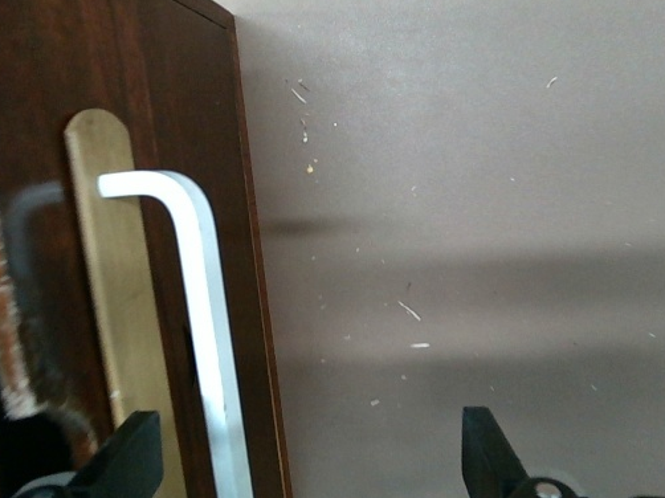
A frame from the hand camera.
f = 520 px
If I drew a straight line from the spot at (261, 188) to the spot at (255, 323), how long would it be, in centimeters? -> 8.1 cm
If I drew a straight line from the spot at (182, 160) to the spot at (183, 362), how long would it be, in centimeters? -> 8.6 cm
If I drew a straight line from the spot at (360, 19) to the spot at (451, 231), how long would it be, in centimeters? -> 13.0 cm
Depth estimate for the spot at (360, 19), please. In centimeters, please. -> 28.3 cm
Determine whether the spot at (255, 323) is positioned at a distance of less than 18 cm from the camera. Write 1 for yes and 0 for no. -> 0
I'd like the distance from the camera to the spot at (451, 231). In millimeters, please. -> 293 mm
